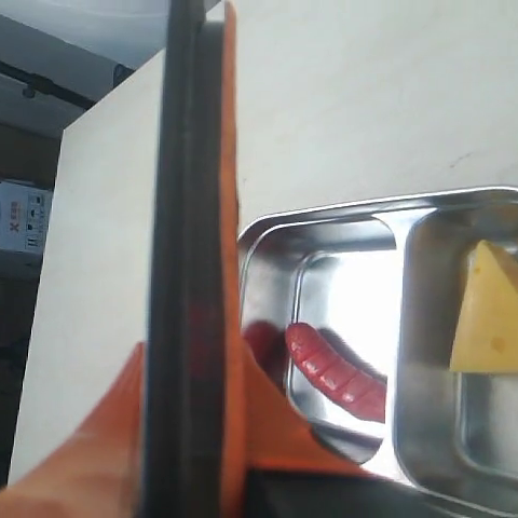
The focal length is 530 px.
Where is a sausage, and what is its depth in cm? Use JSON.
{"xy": [355, 391], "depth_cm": 32.8}
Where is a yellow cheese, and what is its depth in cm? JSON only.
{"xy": [492, 342], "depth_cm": 26.7}
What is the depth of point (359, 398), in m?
0.33
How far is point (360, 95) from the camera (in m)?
0.41
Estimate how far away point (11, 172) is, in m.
1.82
